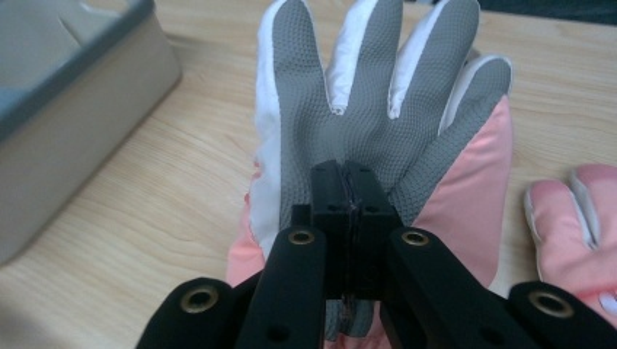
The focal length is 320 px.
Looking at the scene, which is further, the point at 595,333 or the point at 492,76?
the point at 492,76

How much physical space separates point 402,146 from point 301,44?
0.174 ft

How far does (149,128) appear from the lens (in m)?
0.305

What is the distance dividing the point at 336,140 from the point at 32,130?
232mm

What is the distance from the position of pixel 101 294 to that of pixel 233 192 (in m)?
0.115

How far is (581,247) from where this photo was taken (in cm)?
16.7

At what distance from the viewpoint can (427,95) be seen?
0.110 metres

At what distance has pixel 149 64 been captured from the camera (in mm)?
292

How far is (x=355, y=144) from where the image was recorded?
0.357 ft

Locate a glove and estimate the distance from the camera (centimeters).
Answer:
[379,93], 11.2 centimeters

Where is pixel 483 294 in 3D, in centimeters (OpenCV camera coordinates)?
(3.0, 2.0, 5.3)

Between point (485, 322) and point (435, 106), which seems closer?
point (485, 322)

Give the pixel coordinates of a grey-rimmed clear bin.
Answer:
(66, 93)

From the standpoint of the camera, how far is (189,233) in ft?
0.781

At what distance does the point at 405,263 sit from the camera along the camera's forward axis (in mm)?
62

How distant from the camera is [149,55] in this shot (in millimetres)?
289

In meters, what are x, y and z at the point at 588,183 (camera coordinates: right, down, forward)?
(0.172, 0.006, 0.193)

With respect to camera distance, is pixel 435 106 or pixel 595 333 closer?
pixel 595 333

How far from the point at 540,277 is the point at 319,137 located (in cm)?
15.8
